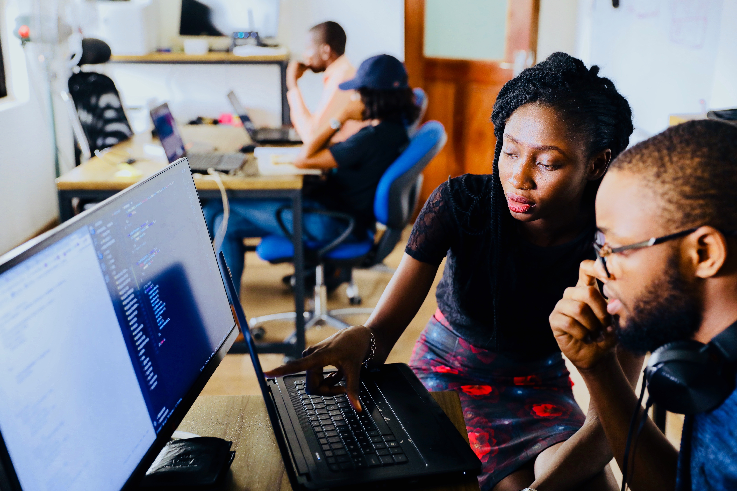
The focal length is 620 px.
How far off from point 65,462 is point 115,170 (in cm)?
190

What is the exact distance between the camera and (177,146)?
2408 mm

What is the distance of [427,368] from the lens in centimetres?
132

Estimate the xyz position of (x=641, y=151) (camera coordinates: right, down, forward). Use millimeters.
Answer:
(310, -107, 707)

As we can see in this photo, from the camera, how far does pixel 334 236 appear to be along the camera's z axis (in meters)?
2.37

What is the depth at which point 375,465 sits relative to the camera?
77 cm

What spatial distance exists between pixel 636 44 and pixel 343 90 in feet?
3.78

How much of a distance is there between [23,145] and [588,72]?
3297 millimetres

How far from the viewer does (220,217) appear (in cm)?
239

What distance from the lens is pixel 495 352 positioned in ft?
4.16

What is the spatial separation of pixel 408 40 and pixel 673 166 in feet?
10.9

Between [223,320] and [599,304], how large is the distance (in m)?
0.55

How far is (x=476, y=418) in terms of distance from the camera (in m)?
1.18

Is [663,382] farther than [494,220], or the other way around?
[494,220]

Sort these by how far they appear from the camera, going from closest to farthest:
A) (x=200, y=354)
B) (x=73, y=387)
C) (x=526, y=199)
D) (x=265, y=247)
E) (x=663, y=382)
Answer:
1. (x=73, y=387)
2. (x=663, y=382)
3. (x=200, y=354)
4. (x=526, y=199)
5. (x=265, y=247)

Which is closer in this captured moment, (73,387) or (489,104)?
(73,387)

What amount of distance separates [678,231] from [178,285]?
598 millimetres

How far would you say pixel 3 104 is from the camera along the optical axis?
3379 millimetres

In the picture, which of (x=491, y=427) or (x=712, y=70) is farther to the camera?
(x=712, y=70)

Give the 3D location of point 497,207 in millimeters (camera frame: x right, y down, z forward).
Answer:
(249, -73, 1199)

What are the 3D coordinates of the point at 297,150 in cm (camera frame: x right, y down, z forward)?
(-29, -39, 252)

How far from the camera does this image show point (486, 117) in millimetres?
3656

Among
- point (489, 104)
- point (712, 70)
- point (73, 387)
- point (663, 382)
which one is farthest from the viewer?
point (489, 104)
